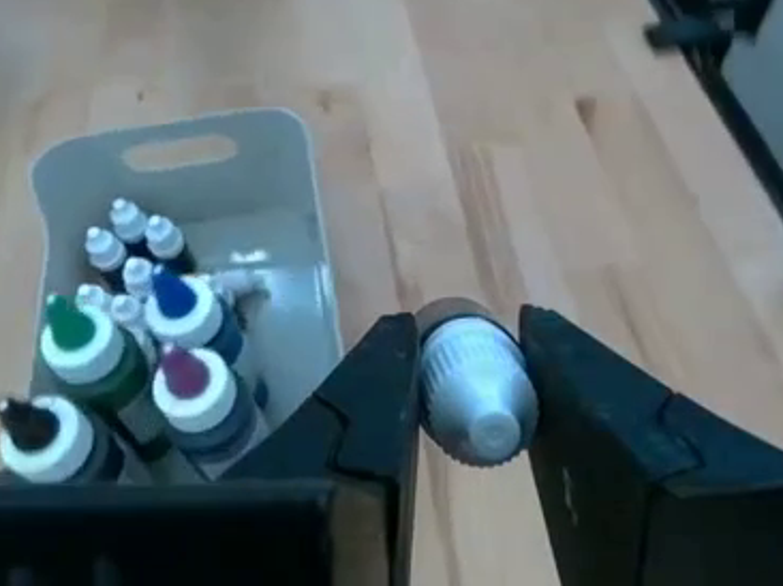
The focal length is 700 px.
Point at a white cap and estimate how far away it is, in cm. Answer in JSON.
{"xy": [480, 392], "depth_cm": 8.5}
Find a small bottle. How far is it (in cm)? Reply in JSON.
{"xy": [204, 401], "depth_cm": 24.4}
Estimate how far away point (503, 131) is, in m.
0.460
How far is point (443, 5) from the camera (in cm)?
54.1
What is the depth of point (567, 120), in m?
0.463
